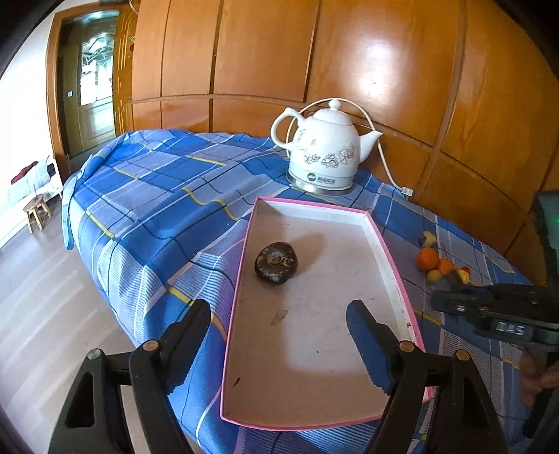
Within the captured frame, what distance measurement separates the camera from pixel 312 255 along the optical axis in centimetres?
28.4

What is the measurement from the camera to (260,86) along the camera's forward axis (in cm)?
54.6

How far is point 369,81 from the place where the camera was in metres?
0.393

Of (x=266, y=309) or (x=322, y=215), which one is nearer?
(x=266, y=309)

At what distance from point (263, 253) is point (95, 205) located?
1.268 feet

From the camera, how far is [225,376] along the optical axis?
133mm

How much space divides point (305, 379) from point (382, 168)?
21.51 inches

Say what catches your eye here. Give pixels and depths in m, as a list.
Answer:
- dark flattened fruit [275,262]: 0.233 m
- white kettle [322,153]: 0.374 m

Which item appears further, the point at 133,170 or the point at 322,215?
the point at 133,170

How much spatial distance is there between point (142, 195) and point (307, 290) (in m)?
0.364

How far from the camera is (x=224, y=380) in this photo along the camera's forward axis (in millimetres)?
131

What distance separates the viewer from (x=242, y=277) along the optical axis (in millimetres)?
228

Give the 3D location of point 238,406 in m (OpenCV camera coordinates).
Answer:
(-0.032, 0.134, 0.138)

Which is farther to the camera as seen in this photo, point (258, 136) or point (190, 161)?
point (258, 136)

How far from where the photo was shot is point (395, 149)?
18.32 inches

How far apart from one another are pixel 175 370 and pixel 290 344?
0.141m

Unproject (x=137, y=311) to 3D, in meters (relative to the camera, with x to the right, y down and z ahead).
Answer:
(-0.163, 0.079, 0.202)

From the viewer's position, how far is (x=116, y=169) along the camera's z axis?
0.459 meters
